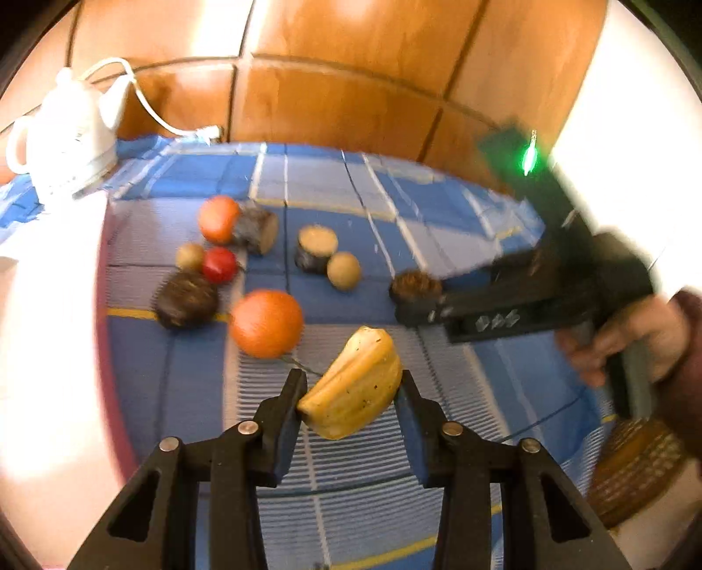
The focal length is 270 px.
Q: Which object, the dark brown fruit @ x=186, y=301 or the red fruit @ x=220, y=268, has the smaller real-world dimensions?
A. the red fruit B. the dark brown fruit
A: A.
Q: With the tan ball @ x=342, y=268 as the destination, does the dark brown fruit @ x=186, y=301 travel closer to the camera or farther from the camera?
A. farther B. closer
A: A.
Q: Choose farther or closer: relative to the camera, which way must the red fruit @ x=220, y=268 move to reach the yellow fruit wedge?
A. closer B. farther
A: A.
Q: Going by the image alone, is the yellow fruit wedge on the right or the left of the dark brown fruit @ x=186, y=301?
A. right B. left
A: A.
